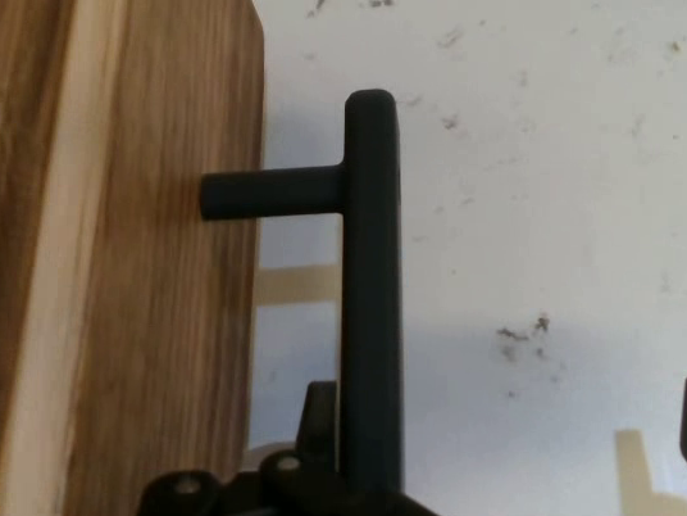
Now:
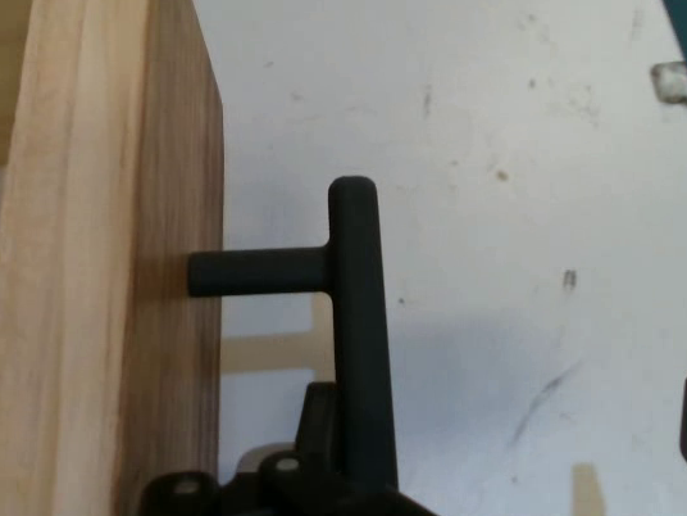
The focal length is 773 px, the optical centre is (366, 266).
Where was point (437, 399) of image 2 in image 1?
out of view
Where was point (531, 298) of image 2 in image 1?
out of view
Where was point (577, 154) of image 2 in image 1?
out of view
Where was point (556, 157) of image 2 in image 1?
out of view
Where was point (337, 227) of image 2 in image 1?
moved
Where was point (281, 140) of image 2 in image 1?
out of view
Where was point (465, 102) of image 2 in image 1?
out of view
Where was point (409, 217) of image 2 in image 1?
out of view
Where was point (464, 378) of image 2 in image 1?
out of view
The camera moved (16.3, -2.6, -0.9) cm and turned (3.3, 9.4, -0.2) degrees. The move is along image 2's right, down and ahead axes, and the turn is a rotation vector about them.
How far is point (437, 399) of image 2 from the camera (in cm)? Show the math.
Same point in image 1: out of view, so can't triangulate
Depth ≈ 26.6 cm
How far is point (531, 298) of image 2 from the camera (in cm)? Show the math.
Same point in image 1: out of view, so can't triangulate
Depth ≈ 28.1 cm
